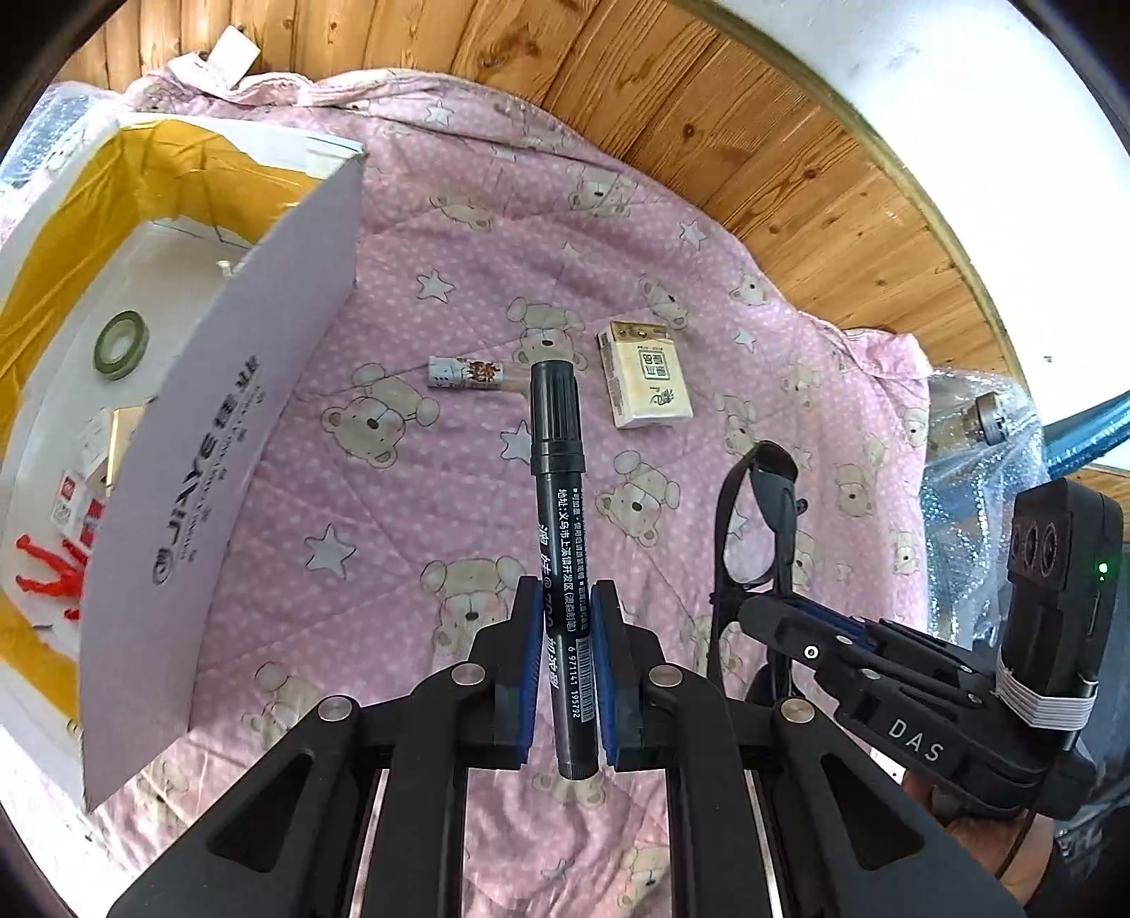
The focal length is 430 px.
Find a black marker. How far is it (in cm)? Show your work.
Location: (557, 486)
Edge pixels: (541, 571), (586, 569)
Size in the image = √((586 - 541)² + (571 - 569)²) = 45 px
Physical size ≈ 1.3 cm
Distance from the camera = focal length × physical size / size in the image = 430 × 1.3 / 45 = 12.4 cm
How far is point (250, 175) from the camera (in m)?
0.151
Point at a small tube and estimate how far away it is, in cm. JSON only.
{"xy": [469, 371], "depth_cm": 25.8}
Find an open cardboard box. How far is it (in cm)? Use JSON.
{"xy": [234, 423], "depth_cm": 15.3}
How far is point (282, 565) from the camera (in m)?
0.198
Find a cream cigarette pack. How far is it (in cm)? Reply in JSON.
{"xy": [647, 373], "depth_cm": 29.3}
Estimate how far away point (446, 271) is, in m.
0.275
